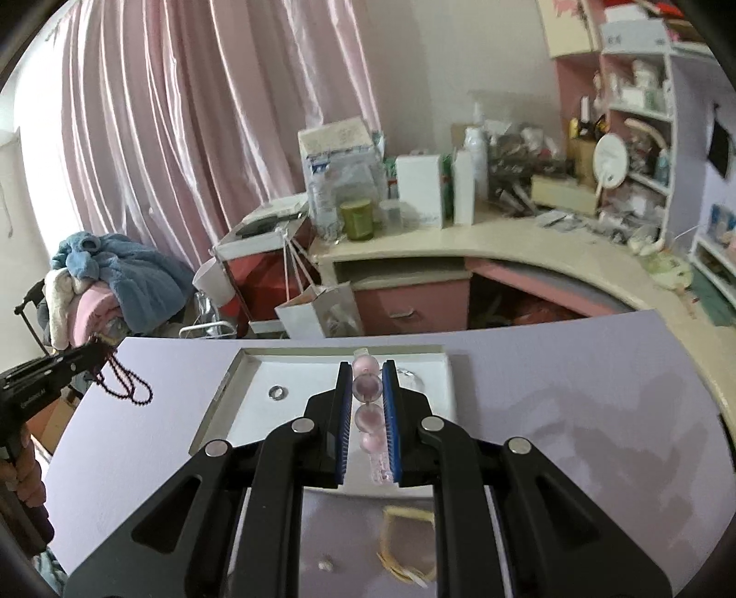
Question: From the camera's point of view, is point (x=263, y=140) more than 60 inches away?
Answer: No

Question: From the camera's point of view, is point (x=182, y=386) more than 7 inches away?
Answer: Yes

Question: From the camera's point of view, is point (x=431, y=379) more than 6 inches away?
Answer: Yes

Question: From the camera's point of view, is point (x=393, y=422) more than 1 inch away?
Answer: Yes

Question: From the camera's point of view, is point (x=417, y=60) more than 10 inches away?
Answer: Yes

